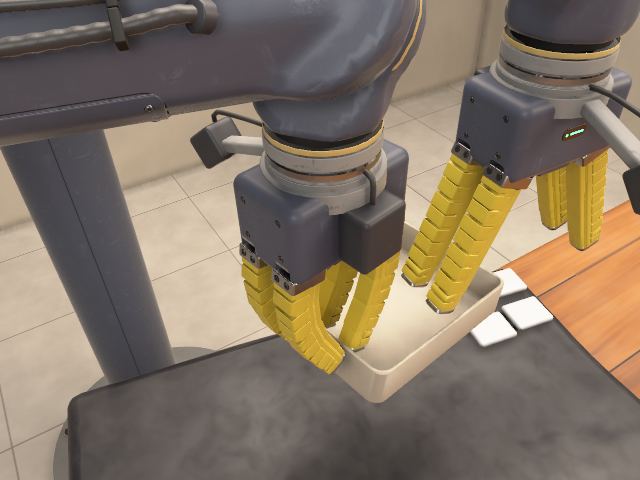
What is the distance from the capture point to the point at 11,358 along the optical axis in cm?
163.5

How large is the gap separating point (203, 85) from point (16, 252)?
6.864 ft

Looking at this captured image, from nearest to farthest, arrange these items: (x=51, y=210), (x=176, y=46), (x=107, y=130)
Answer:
(x=176, y=46)
(x=51, y=210)
(x=107, y=130)

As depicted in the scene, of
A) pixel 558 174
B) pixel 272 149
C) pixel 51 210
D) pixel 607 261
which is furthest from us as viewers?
pixel 51 210

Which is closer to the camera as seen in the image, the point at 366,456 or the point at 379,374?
the point at 379,374

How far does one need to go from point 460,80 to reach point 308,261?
3.015 m

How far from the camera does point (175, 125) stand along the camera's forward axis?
2.268 m

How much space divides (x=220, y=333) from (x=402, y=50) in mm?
1538

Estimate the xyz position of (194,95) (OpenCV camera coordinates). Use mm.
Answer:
(-50, -58, 219)

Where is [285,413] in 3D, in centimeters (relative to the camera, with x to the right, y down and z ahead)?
(-3.6, 18.1, 57.0)

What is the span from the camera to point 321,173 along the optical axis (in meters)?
0.268

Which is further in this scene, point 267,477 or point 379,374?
point 267,477

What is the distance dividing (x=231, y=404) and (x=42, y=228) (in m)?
0.504

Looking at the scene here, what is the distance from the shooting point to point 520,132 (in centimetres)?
30.3

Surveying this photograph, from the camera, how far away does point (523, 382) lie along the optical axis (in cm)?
59.6

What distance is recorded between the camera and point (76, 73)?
0.650 feet

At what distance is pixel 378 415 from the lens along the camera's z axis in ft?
1.864

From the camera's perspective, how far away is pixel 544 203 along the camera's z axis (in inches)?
16.99

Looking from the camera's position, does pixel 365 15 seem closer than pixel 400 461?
Yes

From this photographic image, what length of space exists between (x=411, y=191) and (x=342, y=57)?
2071 millimetres

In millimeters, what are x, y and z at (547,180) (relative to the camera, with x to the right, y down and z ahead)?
(169, -44, 406)

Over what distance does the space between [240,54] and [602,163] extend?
27.2cm

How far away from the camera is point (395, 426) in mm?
557
